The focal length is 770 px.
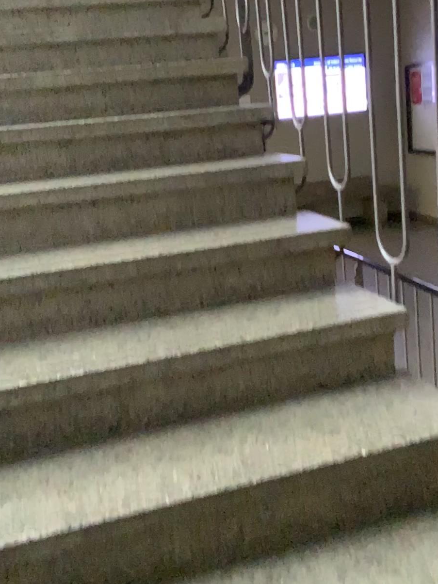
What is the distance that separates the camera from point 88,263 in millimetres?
1916

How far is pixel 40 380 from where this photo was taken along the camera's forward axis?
5.16 feet

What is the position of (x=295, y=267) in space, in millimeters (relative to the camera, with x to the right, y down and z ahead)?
(193, -62, 1938)

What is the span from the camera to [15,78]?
2.75 m

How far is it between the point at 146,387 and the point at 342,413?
0.42 m

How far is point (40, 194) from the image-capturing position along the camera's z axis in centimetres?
209

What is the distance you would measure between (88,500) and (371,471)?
52 cm

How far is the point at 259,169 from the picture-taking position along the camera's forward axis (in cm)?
219

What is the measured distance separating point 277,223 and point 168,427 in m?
0.72

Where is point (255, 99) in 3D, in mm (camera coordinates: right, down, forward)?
(119, -628, 2502)

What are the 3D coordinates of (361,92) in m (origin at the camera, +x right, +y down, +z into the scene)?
(0.36, -0.51, 1.92)

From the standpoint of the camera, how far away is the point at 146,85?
2.69 metres

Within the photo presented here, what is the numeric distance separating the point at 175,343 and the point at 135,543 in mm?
510

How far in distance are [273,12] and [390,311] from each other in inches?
42.9

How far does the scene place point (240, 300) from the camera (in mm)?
1934

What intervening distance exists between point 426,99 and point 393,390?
651mm

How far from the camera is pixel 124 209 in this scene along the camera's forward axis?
2.13 metres

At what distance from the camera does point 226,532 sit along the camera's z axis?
54.7 inches
